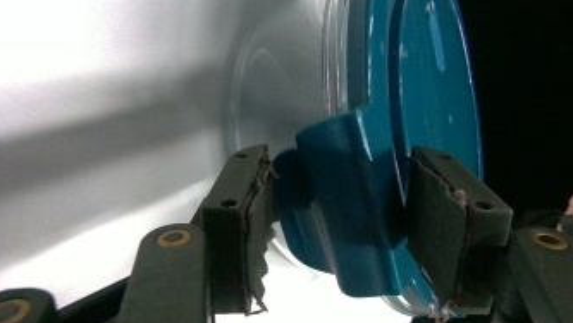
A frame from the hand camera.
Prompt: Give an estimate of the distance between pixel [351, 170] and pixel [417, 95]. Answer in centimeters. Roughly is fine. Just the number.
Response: 5

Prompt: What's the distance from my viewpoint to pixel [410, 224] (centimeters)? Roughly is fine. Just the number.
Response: 9

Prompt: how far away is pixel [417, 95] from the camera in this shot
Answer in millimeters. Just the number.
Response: 111

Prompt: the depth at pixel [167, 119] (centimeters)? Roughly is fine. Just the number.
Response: 13

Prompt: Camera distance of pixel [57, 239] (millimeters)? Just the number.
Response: 96

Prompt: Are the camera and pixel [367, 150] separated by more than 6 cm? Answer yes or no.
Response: Yes.

